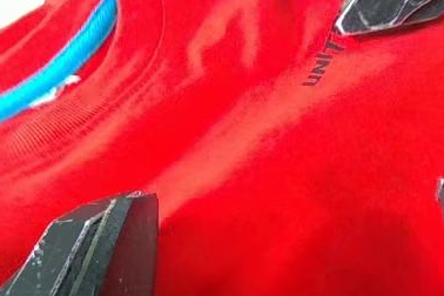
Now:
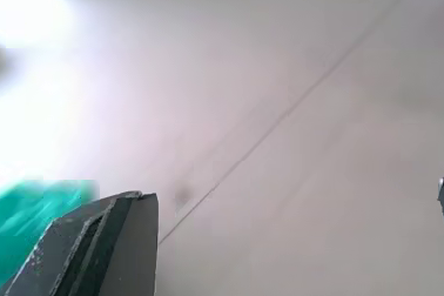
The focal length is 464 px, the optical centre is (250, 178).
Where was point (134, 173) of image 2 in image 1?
out of view
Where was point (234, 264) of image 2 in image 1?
out of view
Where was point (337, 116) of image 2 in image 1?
hidden
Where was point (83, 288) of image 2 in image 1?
on the gripper
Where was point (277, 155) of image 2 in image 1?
out of view
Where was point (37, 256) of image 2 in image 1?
on the gripper
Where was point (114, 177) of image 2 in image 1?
out of view
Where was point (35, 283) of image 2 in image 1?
on the gripper
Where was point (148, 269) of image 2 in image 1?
on the gripper
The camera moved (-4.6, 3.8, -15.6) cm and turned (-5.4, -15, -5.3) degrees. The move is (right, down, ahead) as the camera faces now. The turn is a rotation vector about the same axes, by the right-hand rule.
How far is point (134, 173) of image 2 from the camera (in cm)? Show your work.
Same point in image 1: out of view, so can't triangulate
Depth ≈ 27.0 cm
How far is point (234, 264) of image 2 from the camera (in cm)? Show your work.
Same point in image 1: out of view, so can't triangulate
Depth ≈ 21.9 cm
